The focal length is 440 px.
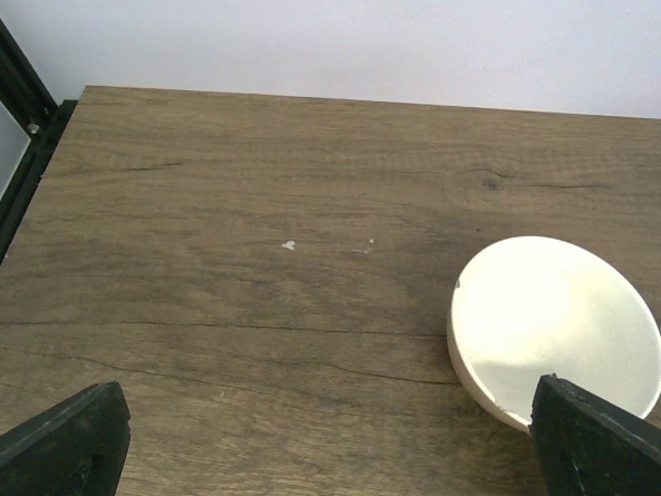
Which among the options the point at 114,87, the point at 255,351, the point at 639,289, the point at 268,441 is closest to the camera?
the point at 268,441

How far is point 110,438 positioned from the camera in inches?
3.44

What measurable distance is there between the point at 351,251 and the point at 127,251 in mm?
170

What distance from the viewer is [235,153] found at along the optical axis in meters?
0.38

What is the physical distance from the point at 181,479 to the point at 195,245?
0.16 metres

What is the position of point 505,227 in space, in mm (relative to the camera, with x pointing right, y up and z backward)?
(140, 16, -350)

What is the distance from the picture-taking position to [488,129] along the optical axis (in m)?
0.40

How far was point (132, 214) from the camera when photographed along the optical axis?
344 millimetres

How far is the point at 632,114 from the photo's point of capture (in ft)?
1.37

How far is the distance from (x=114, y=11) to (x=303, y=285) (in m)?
0.27

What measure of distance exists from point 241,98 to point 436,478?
0.35 m

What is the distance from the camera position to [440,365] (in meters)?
0.29

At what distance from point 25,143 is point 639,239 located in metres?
0.57

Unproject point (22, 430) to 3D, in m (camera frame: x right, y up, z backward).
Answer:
(-0.049, -0.029, -0.069)

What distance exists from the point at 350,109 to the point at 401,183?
0.10 metres

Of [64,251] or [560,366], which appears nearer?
[560,366]

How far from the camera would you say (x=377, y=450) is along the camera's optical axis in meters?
0.27

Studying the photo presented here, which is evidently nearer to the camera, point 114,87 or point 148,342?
point 148,342

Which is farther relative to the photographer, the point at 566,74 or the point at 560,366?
the point at 566,74

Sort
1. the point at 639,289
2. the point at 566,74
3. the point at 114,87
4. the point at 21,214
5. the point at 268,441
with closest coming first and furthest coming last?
the point at 268,441 < the point at 639,289 < the point at 21,214 < the point at 566,74 < the point at 114,87

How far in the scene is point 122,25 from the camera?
36.1 cm

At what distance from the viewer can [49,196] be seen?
0.35 m

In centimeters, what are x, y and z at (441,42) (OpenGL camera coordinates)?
(9.3, 17.0, -36.2)
